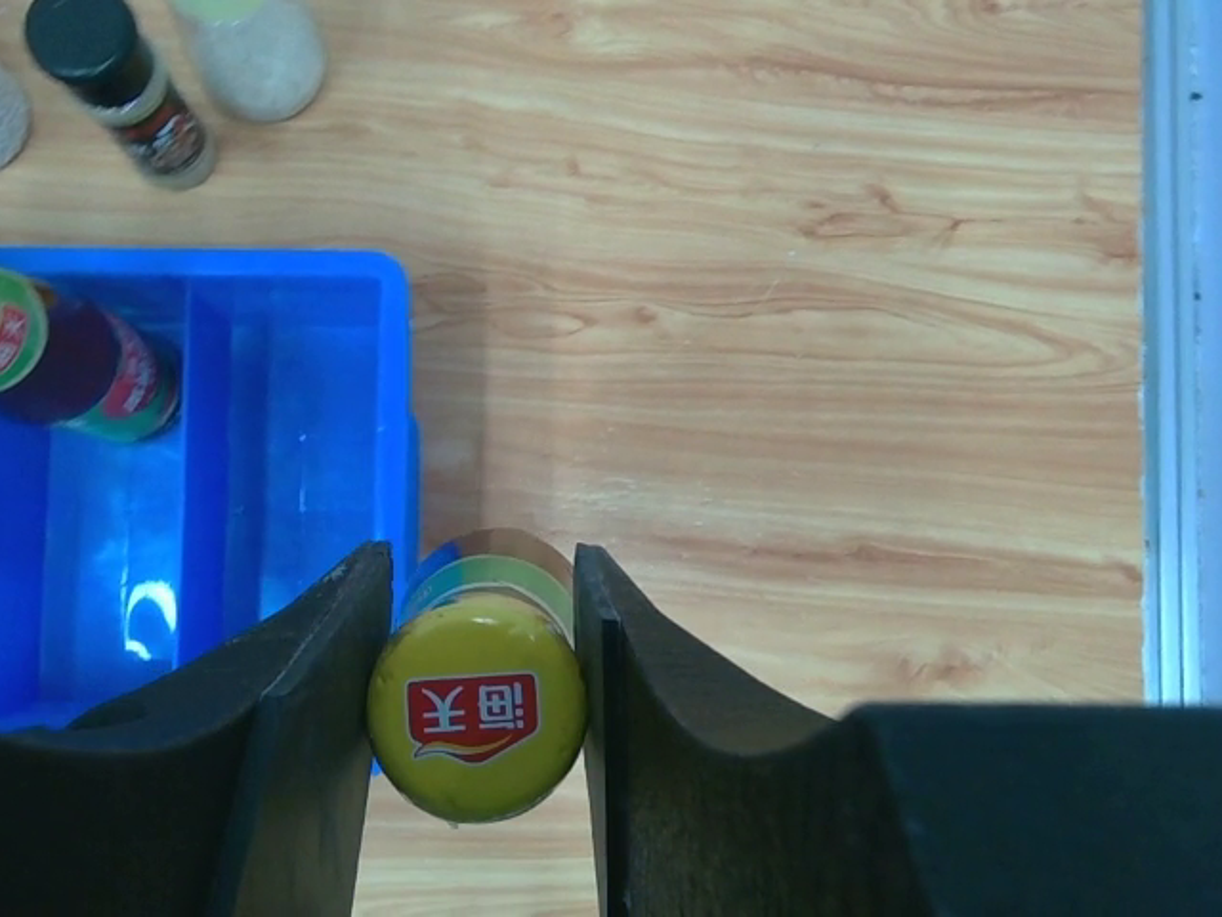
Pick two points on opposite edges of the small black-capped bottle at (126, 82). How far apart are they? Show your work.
Real span ≈ 3.5 cm
Opposite edges: (92, 116), (154, 57)
Span in pixels = √((154 − 92)² + (116 − 57)²) = 86 px
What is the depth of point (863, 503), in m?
0.407
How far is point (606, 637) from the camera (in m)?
0.101
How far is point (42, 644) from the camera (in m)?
0.376
